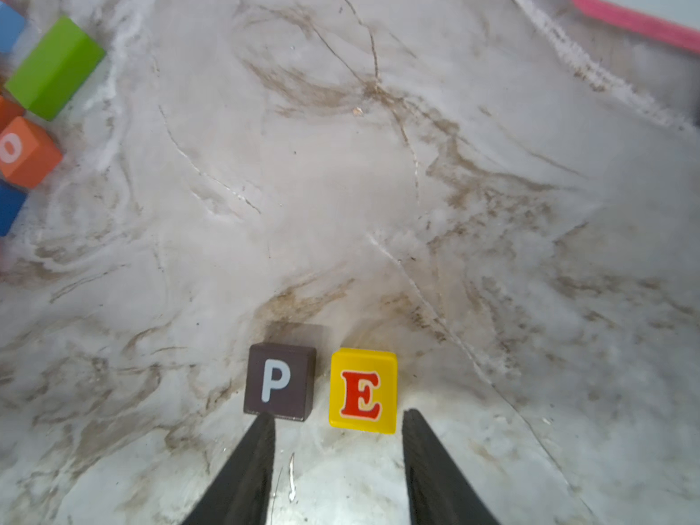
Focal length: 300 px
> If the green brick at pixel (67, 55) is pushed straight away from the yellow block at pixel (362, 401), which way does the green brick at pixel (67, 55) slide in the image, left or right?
left
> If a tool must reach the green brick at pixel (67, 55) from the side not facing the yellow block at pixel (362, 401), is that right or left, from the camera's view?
left
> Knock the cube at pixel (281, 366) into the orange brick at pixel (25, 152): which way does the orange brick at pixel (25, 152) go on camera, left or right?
left
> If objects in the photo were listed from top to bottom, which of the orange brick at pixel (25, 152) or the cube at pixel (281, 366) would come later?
the cube
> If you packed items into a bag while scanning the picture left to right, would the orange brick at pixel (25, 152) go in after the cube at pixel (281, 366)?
no
